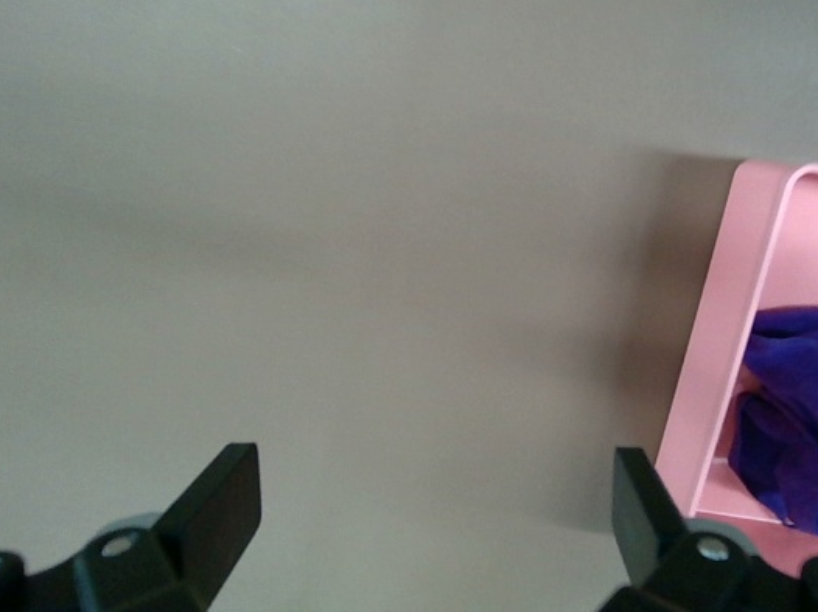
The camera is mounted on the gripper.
How far left or right should I steer the arm to line up with the pink bin at (728, 334)? Give it in metres. Round it. Answer in JSON. Positive means right.

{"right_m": 0.18}

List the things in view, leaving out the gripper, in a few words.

Pink bin, purple cloth, pale grey surface

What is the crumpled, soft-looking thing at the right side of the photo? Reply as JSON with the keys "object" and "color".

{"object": "cloth", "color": "purple"}

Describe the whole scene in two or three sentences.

A pink bin with a crumpled purple cloth inside sits at the right edge of a plain, pale grey surface. Two black gripper fingers reach in from the bottom of the view. The rest of the surface is empty apart from soft shadows.

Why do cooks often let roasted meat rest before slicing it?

Resting helps the meat keep more of its juices when it is cut.

Exercise: find the lateral displacement from the fingertips to the purple cloth at (815, 410). Give it in metres. Round it. Answer in JSON. Use signs: + is right.

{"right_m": 0.25}

